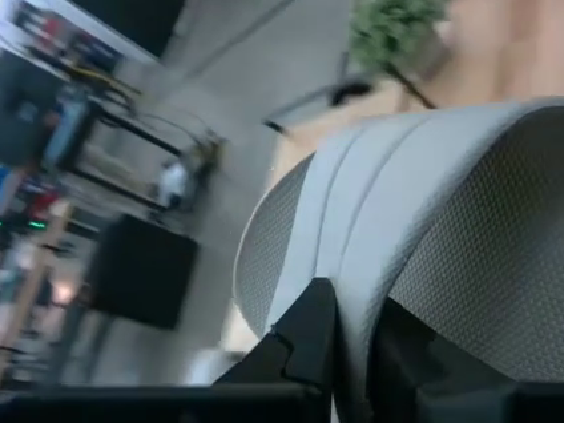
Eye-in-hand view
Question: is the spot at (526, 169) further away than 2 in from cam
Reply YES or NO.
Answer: YES.

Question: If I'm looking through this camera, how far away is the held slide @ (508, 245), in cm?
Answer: Its depth is about 12.5 cm.

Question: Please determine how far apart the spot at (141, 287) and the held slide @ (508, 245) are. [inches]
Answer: Approximately 107.0 in.

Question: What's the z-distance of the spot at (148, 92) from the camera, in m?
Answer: That's 5.635 m.

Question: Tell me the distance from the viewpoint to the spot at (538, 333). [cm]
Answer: 12.0 cm.

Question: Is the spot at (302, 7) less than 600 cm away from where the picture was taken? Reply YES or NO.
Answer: YES.

